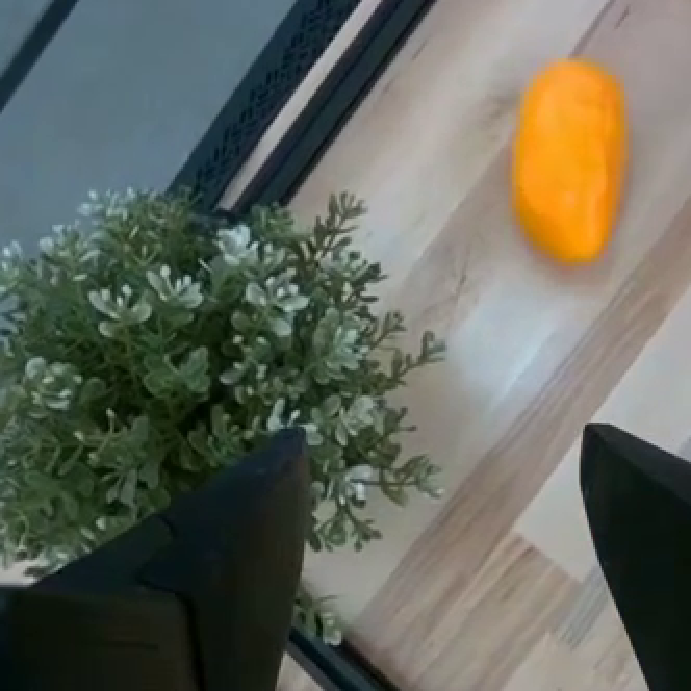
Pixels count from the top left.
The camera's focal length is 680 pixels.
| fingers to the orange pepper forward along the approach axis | 25.5 centimeters |
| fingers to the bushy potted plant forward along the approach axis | 11.0 centimeters |
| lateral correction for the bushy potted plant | Left |
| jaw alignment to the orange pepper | 8.4 centimeters to the right and 3.2 centimeters up |
